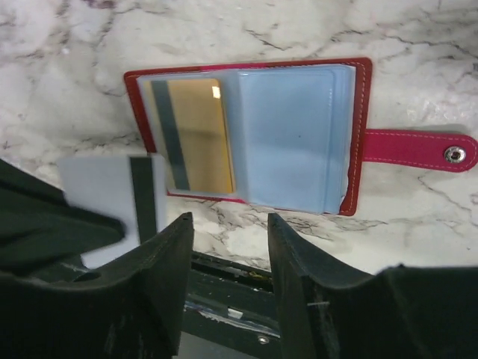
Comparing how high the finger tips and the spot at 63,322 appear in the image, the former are higher.
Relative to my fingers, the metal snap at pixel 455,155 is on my right.
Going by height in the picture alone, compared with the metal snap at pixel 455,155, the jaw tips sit lower.
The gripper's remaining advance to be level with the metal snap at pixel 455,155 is 0.031 m.
